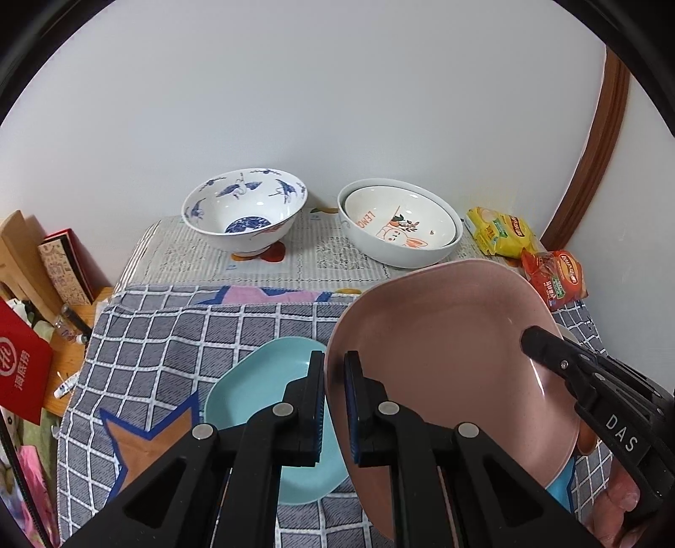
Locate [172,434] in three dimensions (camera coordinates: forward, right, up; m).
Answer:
(0.188, -0.155, -0.137)

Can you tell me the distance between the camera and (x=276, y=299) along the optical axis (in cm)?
30.5

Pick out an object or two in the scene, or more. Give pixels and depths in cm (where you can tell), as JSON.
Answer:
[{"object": "red bag", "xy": [21, 371]}, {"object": "blue-and-white bowl", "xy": [245, 211], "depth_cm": 40.2}, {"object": "pink plate", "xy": [447, 337], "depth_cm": 14.6}, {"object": "teal plate", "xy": [257, 388], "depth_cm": 23.5}]

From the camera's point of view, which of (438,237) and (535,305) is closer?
(535,305)

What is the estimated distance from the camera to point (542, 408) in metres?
0.11

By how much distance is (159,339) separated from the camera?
25.5 cm

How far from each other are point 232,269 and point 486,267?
1.043 feet

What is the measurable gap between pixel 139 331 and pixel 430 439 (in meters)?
0.34

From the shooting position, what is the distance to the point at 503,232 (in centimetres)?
39.7

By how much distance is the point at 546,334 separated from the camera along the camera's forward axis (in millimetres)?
116

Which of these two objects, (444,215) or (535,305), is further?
(444,215)

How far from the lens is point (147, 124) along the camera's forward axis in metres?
0.28

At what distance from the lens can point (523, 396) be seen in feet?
0.41

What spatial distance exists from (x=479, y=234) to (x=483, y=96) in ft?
0.89

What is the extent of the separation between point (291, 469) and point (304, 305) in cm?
18.0

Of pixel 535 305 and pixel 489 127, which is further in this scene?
pixel 489 127

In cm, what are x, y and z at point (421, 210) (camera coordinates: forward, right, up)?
(42.5, 15.6, 14.7)

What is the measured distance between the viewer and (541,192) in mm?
454
